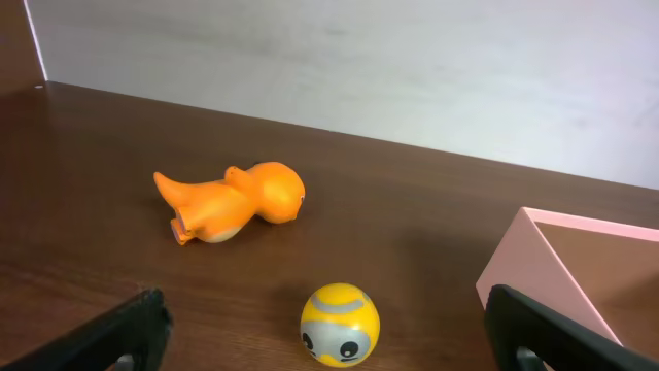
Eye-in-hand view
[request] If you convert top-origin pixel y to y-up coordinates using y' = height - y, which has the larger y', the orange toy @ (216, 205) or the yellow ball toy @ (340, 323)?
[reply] The orange toy
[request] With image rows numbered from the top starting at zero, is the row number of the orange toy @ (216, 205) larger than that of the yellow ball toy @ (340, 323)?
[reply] No
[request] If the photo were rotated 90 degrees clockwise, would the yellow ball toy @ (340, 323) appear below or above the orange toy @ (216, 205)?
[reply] Below
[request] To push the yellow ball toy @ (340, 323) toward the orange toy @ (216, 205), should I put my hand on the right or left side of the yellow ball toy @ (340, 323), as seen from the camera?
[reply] Right
